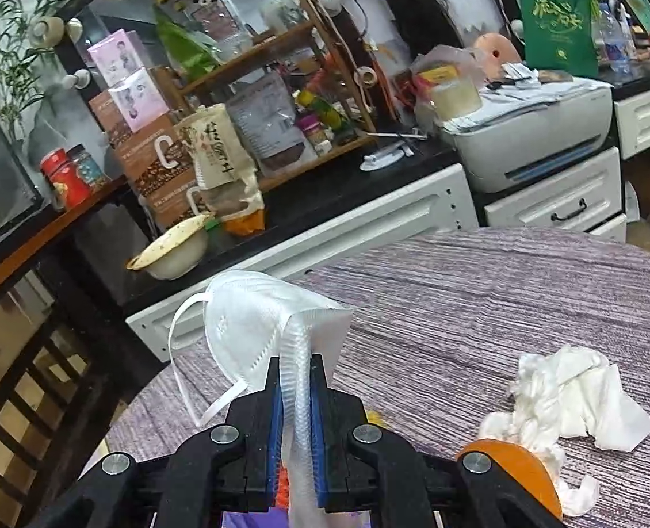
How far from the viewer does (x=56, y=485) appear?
689 millimetres

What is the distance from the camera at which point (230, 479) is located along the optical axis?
0.207 feet

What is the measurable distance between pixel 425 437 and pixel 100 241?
3.939 ft

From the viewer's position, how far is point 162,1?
626mm

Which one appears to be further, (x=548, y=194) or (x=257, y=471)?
(x=548, y=194)

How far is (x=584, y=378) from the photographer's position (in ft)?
0.60

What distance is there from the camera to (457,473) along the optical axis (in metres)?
0.06

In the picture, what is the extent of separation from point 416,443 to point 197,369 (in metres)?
0.31

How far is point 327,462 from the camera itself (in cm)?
6.8

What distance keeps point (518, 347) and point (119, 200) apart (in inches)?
41.12

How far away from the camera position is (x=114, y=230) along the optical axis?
1.03 m

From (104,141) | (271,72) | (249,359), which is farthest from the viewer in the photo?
(104,141)

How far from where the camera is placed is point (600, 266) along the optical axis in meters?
0.28

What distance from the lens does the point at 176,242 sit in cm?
63.8

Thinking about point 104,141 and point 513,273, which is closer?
point 513,273

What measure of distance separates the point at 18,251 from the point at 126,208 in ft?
1.50

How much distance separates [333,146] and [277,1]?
1.179 ft

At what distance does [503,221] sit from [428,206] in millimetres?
179

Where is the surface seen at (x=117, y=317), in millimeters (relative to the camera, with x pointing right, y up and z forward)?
(-755, -193, 1123)

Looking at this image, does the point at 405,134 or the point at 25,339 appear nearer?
the point at 405,134

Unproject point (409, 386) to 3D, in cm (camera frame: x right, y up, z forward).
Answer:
(7.3, -10.3, 28.2)

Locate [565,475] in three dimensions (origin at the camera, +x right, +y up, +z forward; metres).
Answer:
(0.158, -0.132, 0.157)

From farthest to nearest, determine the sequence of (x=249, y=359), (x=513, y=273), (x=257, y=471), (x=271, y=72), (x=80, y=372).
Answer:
1. (x=80, y=372)
2. (x=271, y=72)
3. (x=513, y=273)
4. (x=249, y=359)
5. (x=257, y=471)
